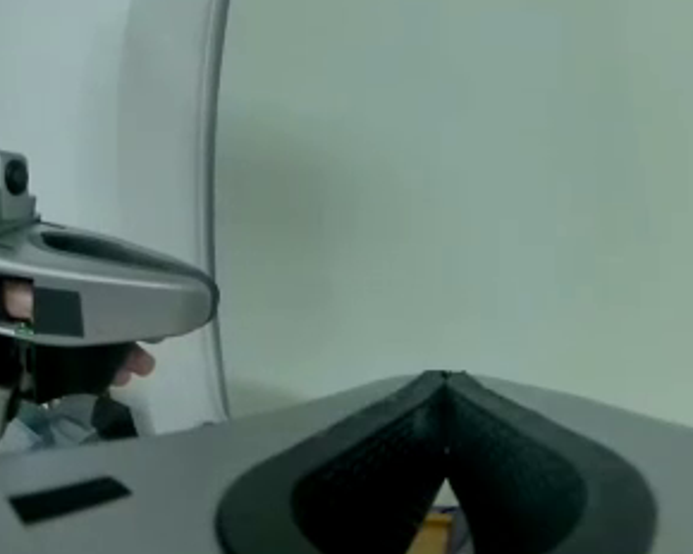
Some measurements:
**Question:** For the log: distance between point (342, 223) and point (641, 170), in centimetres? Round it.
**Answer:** About 49 centimetres.

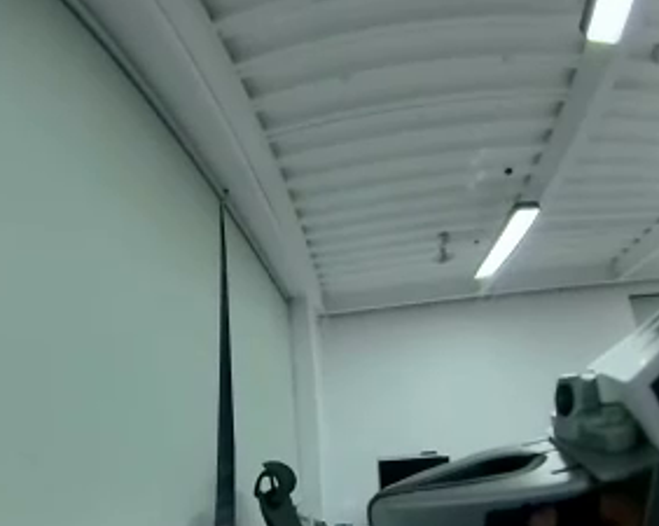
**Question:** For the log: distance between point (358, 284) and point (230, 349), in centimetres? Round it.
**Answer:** About 296 centimetres.

